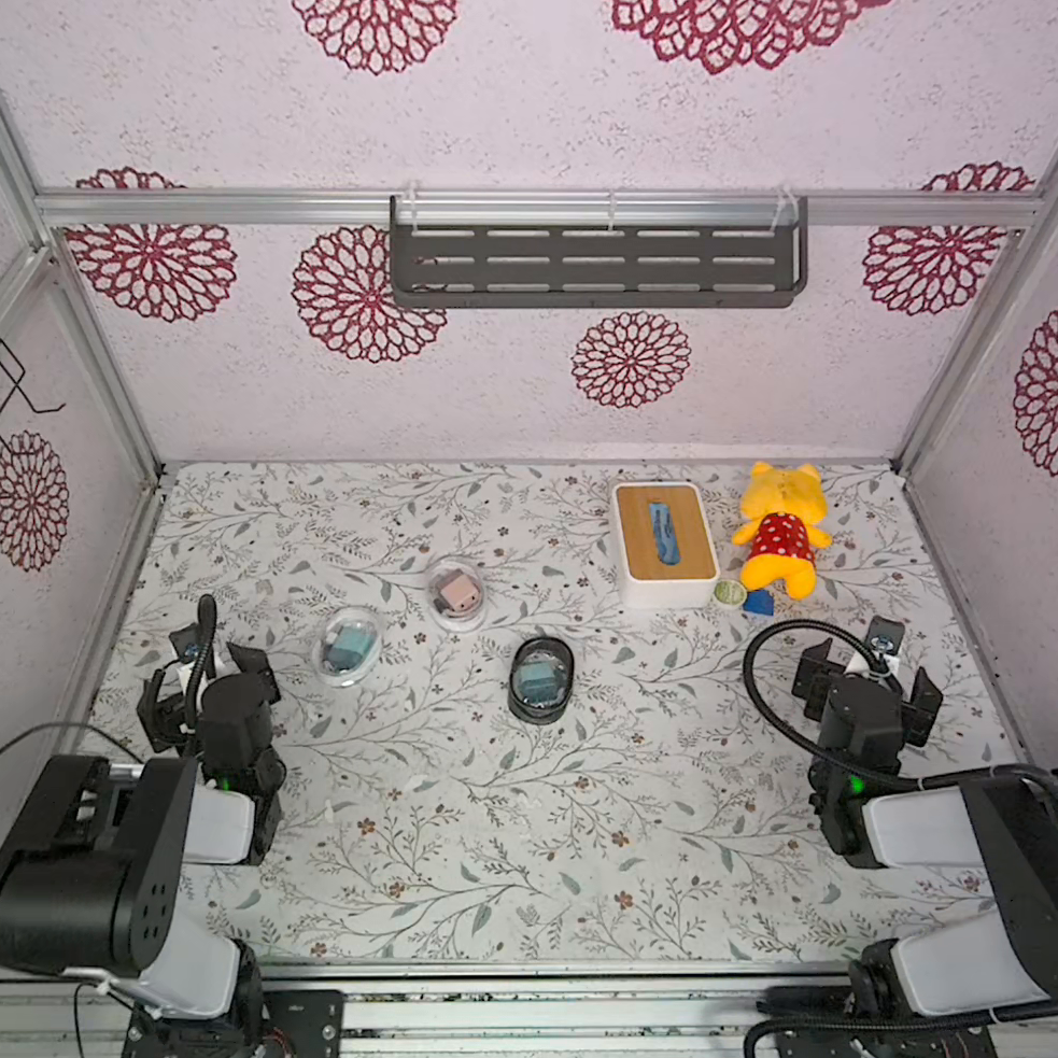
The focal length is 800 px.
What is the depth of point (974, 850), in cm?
51.2
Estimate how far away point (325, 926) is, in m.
0.819
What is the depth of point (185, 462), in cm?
125.5
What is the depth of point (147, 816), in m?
0.488
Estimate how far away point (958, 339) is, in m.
1.103
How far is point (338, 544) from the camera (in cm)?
114.6
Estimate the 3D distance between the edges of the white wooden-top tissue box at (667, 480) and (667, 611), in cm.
19.4
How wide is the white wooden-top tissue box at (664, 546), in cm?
13.9
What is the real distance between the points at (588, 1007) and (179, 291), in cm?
97.1
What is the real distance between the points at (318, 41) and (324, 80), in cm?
3.6
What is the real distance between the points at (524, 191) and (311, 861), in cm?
79.4
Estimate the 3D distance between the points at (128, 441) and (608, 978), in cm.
97.4
